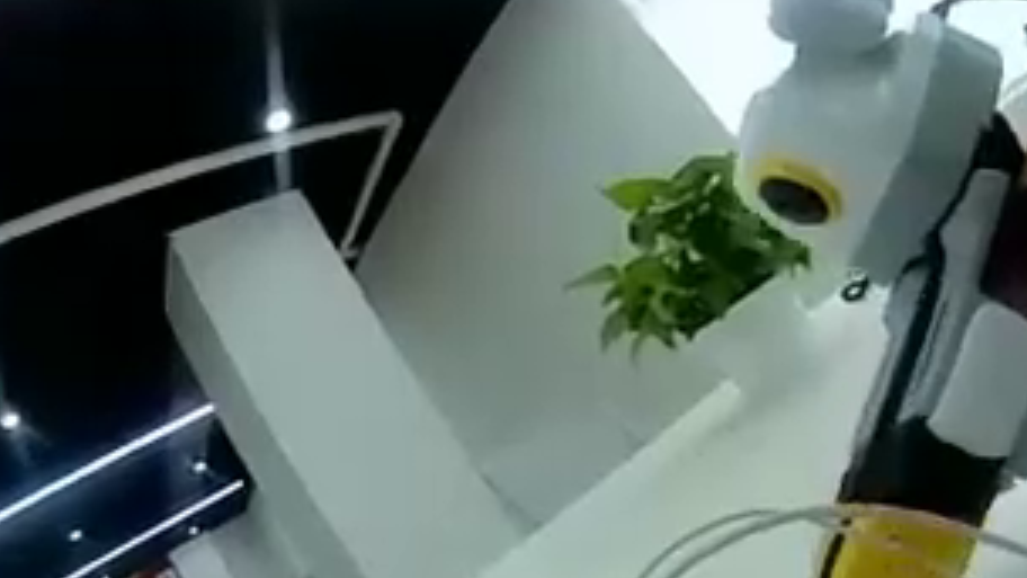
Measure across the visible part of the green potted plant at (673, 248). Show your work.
True size ≈ 23.3 cm
Edges: (629, 180), (719, 319)
Apparent size = √((719 - 629)² + (319 - 180)²) = 166 px
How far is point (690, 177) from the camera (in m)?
0.955
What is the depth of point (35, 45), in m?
1.758
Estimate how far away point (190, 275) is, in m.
2.710
